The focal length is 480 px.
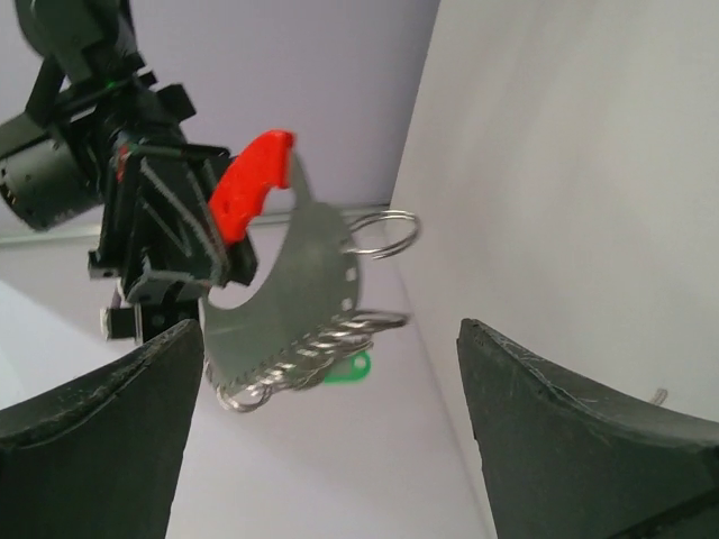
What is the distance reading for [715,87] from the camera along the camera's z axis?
346 millimetres

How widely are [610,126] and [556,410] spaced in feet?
1.411

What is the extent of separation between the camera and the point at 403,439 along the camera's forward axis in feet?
2.741

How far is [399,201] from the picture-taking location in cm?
100.7

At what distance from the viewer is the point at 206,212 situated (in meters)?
0.219

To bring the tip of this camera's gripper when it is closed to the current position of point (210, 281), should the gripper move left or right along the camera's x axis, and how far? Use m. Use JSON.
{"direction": "left", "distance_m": 0.057}

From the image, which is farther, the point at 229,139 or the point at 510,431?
the point at 229,139

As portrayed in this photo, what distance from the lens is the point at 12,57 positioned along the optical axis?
71.3 centimetres

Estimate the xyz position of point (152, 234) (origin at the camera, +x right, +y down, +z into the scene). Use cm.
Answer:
(-11.3, -1.9, 25.8)

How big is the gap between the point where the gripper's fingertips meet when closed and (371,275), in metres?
0.899

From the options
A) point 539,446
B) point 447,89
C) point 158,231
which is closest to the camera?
point 539,446

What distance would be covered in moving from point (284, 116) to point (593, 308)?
64.7 centimetres

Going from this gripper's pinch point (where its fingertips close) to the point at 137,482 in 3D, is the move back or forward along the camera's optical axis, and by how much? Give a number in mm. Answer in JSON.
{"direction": "back", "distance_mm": 53}

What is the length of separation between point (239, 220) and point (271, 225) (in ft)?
2.968

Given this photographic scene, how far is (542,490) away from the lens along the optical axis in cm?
9.2

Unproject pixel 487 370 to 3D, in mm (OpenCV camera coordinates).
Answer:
(32, 26, 125)

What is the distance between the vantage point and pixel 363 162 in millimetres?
1031

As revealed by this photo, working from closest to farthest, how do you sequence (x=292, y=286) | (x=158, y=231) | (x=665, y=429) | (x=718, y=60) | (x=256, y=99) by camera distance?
(x=665, y=429) → (x=292, y=286) → (x=158, y=231) → (x=718, y=60) → (x=256, y=99)

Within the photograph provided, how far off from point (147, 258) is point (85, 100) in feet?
0.394

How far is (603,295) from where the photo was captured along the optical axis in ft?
1.538

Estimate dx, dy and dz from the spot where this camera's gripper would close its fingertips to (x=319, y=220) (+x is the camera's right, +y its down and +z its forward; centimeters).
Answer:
(-0.4, -3.4, 0.3)

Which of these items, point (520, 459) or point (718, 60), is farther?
point (718, 60)

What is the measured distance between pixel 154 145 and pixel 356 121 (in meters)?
0.746

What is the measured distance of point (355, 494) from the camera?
2.521ft

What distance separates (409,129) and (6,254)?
2.805 ft

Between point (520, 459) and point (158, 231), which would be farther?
point (158, 231)

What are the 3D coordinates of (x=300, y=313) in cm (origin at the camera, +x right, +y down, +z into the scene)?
(-2.1, 1.5, 16.7)
